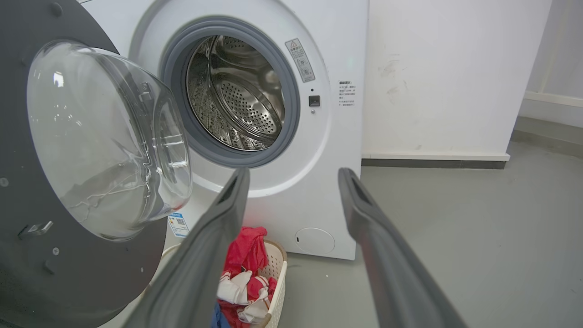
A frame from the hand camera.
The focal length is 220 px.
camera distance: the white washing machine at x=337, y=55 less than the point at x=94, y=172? No
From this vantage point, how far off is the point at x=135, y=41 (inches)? 18.9 in
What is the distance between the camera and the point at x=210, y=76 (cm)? 86.5 cm
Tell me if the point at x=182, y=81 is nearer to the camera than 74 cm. Yes
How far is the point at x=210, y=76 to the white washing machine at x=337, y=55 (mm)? 628 mm
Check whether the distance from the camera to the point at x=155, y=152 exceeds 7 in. Yes
